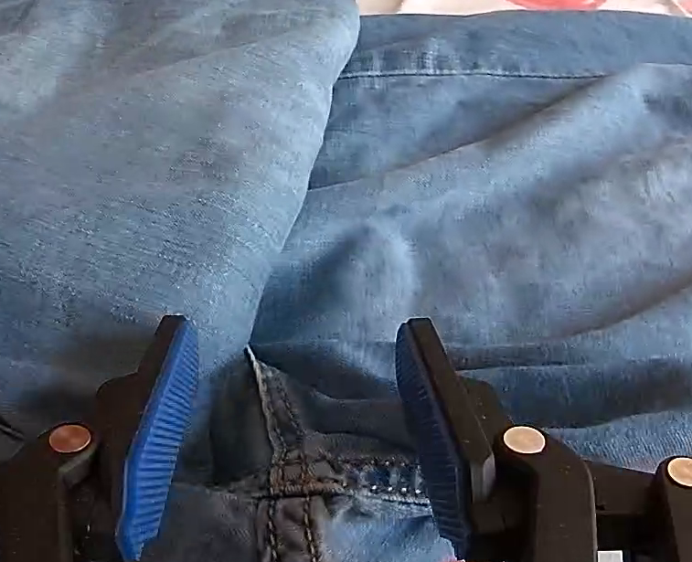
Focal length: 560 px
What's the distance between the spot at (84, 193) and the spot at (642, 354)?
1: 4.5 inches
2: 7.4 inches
2: 7.4 inches
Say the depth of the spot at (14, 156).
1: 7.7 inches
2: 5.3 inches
1: 7.7 inches
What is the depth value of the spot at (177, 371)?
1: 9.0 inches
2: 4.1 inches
2: 4.1 inches
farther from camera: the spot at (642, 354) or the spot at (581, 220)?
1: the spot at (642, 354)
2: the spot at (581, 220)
2: the spot at (581, 220)
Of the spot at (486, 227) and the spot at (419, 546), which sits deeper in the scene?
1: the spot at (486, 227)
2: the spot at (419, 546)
1: the spot at (486, 227)
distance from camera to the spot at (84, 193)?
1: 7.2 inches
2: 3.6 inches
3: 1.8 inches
1: 7.2 inches
